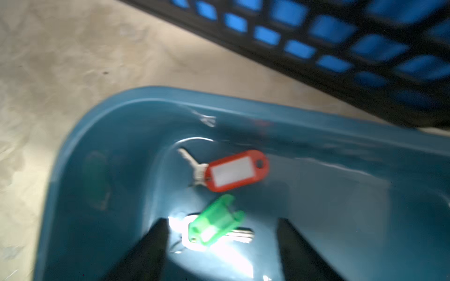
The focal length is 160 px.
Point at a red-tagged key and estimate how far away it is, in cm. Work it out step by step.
Pixel: (242, 169)
Opposite edges: (193, 170), (268, 171)
Size in pixels = √((268 - 193)² + (171 - 170)²) = 75 px
True size ≈ 5.7 cm
Distance = focal length · true size / size in pixels = 160 · 5.7 / 75 = 12.2 cm
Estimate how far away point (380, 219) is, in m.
0.11
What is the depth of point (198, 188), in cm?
12.6
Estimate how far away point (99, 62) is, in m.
0.14
